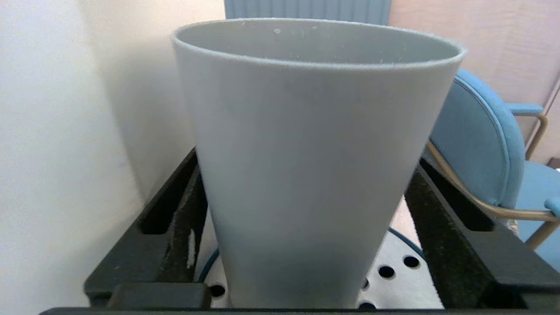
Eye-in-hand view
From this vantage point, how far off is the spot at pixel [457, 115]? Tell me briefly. Depth: 63.1 centimetres.
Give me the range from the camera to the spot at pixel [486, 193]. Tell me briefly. Roughly 56.5 centimetres.
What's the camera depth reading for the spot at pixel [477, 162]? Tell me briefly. The depth is 58.0 centimetres.
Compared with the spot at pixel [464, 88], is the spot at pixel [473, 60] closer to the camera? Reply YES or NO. NO.
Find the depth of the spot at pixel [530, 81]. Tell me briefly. Approximately 96.6 centimetres.
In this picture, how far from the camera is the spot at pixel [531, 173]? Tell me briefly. Approximately 91.5 centimetres.
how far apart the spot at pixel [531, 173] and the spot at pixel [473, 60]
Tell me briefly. Looks like 41.7 centimetres.
